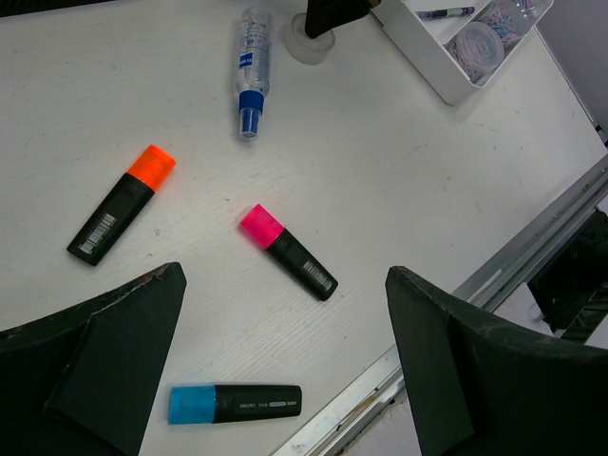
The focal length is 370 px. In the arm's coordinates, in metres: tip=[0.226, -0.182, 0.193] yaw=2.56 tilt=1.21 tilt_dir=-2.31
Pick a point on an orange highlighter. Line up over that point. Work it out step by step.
Orange highlighter: at (140, 182)
Going straight down, the gripper lands at: (208, 308)
Error right in the picture ≈ -0.063 m
Error up in the picture ≈ 0.092 m
Picture right, in the arm's axes = (cos(yaw), sin(yaw)) = (cos(2.56), sin(2.56)) = (-0.836, 0.549)
Picture up, in the arm's axes = (-sin(yaw), cos(yaw)) = (-0.549, -0.836)
Move = error right × picture right + error up × picture up = -0.063 × (-0.836, 0.549) + 0.092 × (-0.549, -0.836) = (0.002, -0.111) m
Goal = tip + move = (0.226, -0.182) + (0.002, -0.111) = (0.228, -0.293) m
Length of the move = √(0.002² + (-0.111)²) = 0.111 m
Already lined up (within 0.02 m)? 0.111 ≥ 0.02, so no
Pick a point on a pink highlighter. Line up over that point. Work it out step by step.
Pink highlighter: at (258, 223)
Going straight down, the gripper lands at: (208, 308)
Error right in the picture ≈ 0.035 m
Error up in the picture ≈ 0.072 m
Picture right, in the arm's axes = (cos(yaw), sin(yaw)) = (cos(2.56), sin(2.56)) = (-0.836, 0.549)
Picture up, in the arm's axes = (-sin(yaw), cos(yaw)) = (-0.549, -0.836)
Move = error right × picture right + error up × picture up = 0.035 × (-0.836, 0.549) + 0.072 × (-0.549, -0.836) = (-0.069, -0.041) m
Goal = tip + move = (0.226, -0.182) + (-0.069, -0.041) = (0.157, -0.223) m
Length of the move = √((-0.069)² + (-0.041)²) = 0.080 m
Already lined up (within 0.02 m)? 0.080 ≥ 0.02, so no
